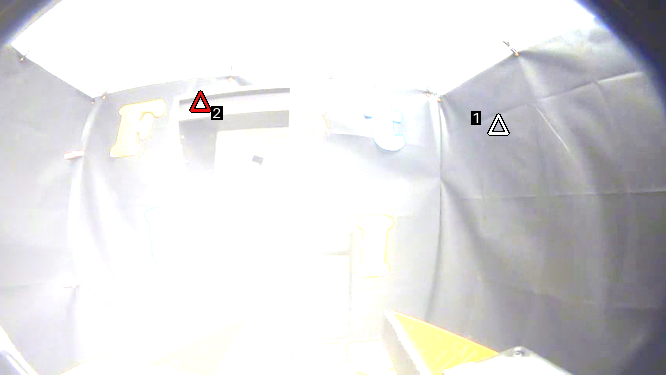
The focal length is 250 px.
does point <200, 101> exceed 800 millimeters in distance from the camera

Nope.

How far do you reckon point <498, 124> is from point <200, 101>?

1195 millimeters.

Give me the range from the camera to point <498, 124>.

979 millimeters.

